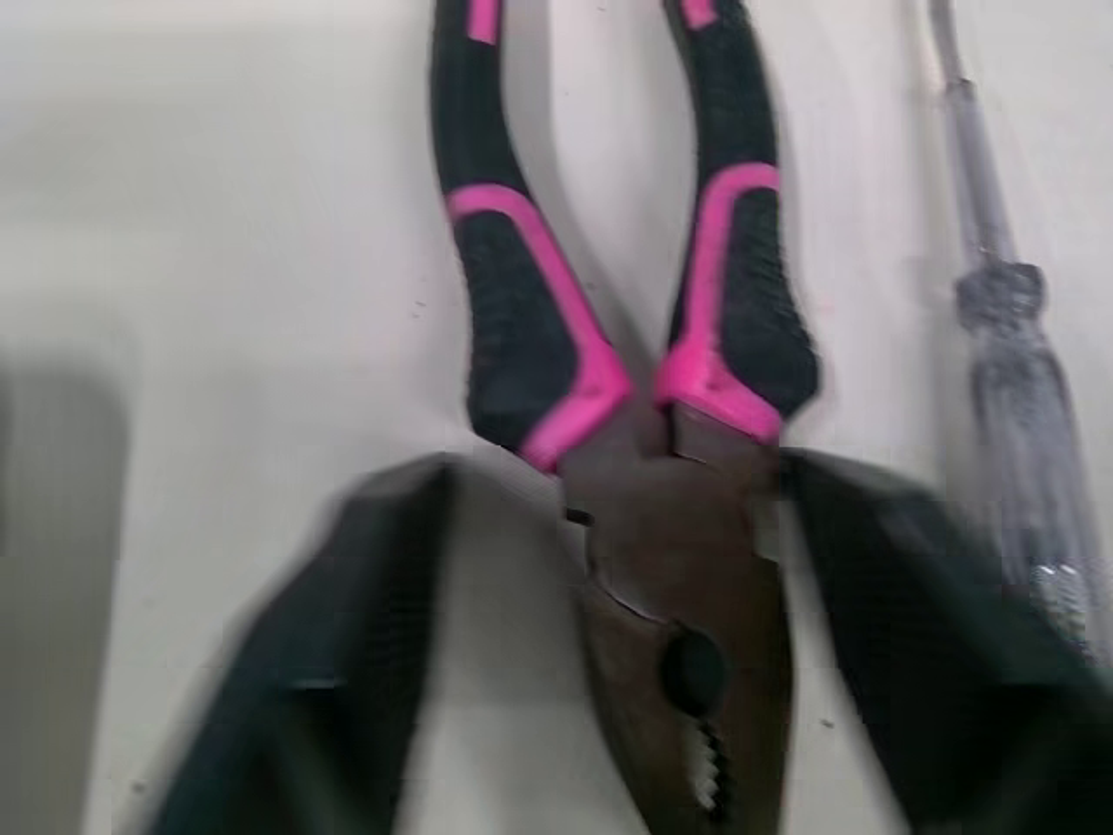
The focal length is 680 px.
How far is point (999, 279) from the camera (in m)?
0.103
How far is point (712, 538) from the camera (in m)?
0.087
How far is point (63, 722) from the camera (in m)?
0.087
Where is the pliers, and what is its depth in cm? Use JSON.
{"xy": [679, 601], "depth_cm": 8.3}
